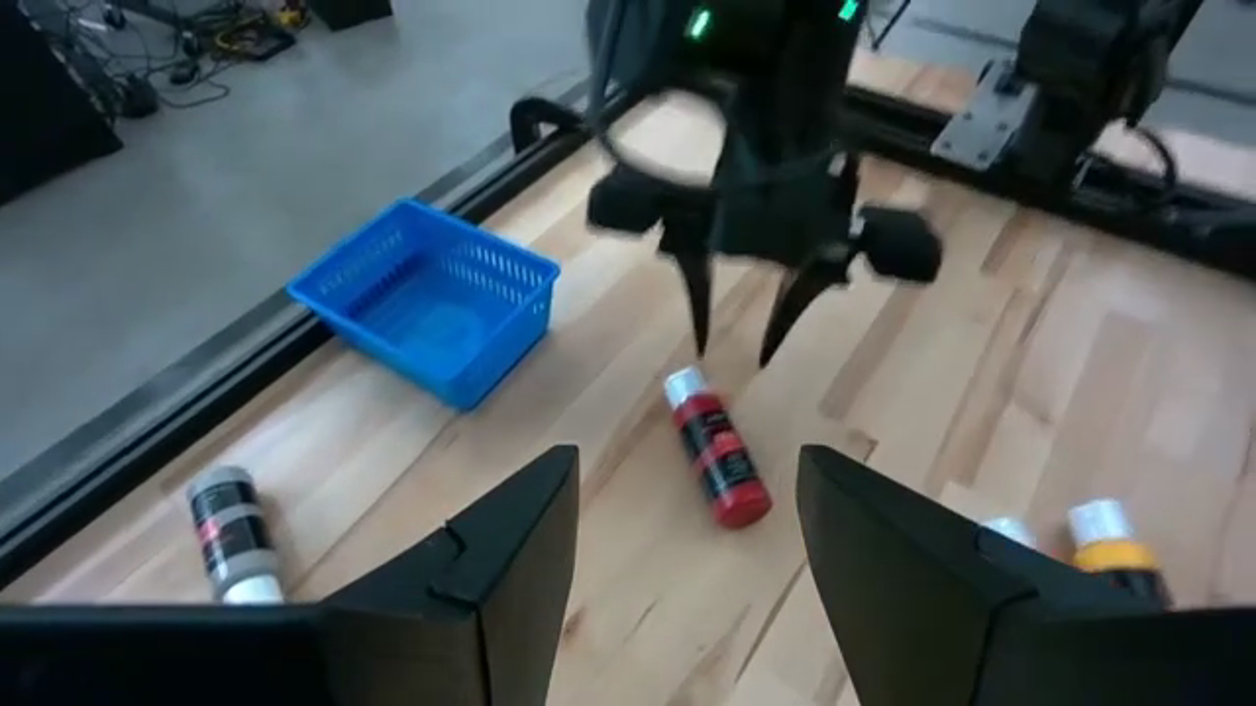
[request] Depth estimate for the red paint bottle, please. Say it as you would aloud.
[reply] Thirty-five centimetres
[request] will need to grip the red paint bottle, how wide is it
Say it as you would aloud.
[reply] Three centimetres
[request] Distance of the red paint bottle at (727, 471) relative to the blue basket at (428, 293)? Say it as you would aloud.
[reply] Twenty-seven centimetres
